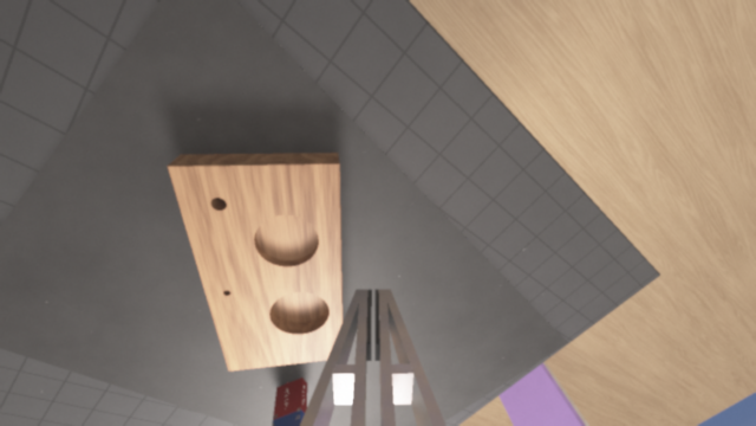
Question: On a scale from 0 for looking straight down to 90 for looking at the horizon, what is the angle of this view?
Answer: 31 degrees

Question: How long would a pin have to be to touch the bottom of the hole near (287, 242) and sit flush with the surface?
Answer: 0.8 centimeters

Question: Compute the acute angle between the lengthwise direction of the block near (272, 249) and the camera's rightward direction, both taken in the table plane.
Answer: 88 degrees

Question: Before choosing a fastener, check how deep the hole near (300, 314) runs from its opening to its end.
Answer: 1.4 centimeters

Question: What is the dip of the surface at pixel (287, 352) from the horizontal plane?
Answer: 0 degrees

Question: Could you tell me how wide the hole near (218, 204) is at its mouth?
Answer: 1.0 centimeters

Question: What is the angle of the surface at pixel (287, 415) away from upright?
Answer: 0 degrees

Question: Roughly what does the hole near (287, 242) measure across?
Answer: 4.7 centimeters

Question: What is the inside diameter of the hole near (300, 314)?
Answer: 5.1 centimeters

